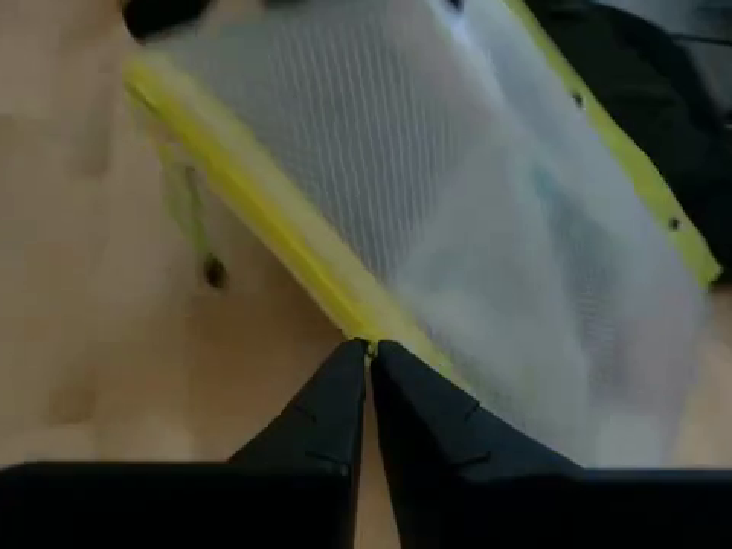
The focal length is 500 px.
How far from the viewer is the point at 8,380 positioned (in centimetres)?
21.9

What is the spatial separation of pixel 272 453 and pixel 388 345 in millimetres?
47

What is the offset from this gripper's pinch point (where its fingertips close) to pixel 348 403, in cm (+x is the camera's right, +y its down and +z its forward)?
(-0.3, 0.0, -3.5)

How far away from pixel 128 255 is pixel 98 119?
0.398ft

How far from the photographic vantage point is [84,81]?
1.142 ft

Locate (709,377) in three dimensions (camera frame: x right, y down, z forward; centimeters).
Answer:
(23.4, 7.0, 35.8)

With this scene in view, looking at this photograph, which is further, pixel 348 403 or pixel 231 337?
pixel 231 337

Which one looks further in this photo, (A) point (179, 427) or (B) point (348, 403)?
(A) point (179, 427)

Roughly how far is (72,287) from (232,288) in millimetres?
87

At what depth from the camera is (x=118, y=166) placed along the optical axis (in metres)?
0.312

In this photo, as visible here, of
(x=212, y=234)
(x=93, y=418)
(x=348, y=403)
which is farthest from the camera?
(x=212, y=234)

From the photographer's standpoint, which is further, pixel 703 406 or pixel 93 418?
pixel 703 406

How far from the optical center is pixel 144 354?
9.73 inches

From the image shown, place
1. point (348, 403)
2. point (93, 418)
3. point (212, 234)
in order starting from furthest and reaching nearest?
point (212, 234), point (93, 418), point (348, 403)

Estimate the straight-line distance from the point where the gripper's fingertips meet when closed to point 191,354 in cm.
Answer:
17.4

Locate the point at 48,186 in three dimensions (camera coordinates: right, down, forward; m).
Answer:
(-0.196, -0.054, 0.288)

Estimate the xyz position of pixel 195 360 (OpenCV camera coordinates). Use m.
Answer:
(-0.090, 0.046, 0.254)

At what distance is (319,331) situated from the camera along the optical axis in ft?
0.942

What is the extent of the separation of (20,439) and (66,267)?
0.096 meters

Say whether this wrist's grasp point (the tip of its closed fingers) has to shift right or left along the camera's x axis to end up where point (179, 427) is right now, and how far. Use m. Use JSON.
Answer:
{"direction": "left", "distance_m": 0.091}

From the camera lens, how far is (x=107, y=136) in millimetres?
324

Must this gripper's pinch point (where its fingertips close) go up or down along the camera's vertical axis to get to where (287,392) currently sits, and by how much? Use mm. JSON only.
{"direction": "down", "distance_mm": 44}

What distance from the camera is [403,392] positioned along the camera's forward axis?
81mm

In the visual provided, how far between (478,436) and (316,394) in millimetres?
25

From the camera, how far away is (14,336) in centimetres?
23.1

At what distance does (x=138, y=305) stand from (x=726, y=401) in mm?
380

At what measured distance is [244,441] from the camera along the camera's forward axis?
0.239 metres
